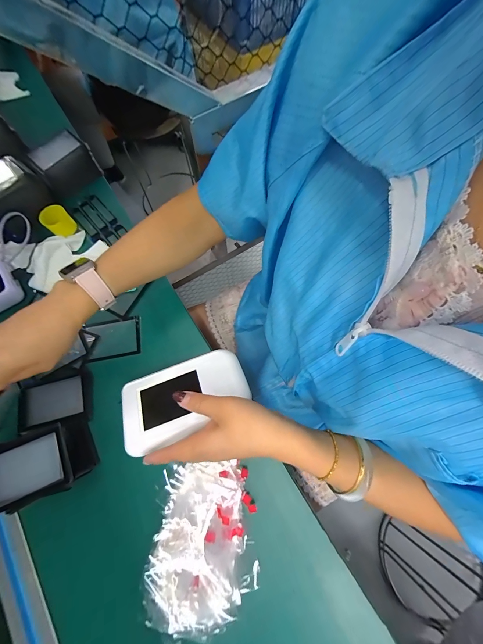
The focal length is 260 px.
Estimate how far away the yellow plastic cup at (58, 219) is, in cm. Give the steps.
Edges: (46, 206), (71, 236)
Actual size ≈ 6.2 cm
Size in pixels = sqrt((71 - 46)^2 + (236 - 206)^2) = 39 px
Distance = focal length * actual size / size in pixels = 260 * 6.2 / 39 = 41.3 cm
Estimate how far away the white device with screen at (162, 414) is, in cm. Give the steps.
Edges: (122, 426), (244, 374)
Actual size ≈ 16.4 cm
Size in pixels = sqrt((244 - 122)^2 + (426 - 374)^2) = 133 px
Distance = focal length * actual size / size in pixels = 260 * 16.4 / 133 = 32.1 cm
